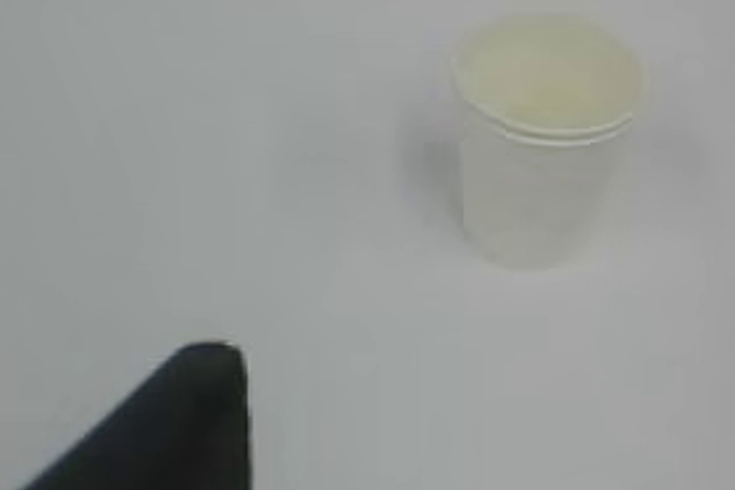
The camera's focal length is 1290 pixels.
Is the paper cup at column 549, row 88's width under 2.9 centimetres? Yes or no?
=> no
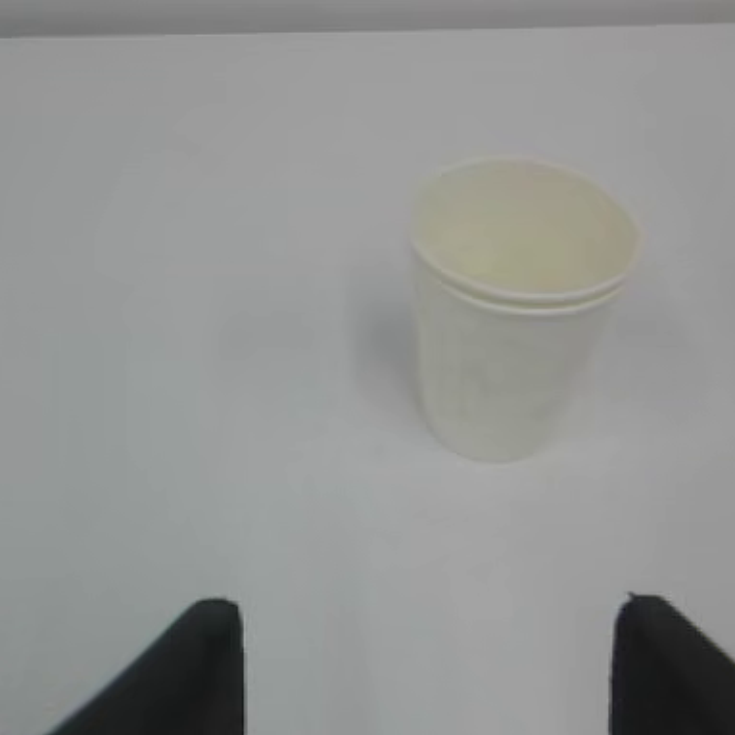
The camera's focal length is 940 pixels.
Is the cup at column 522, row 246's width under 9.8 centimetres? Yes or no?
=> yes
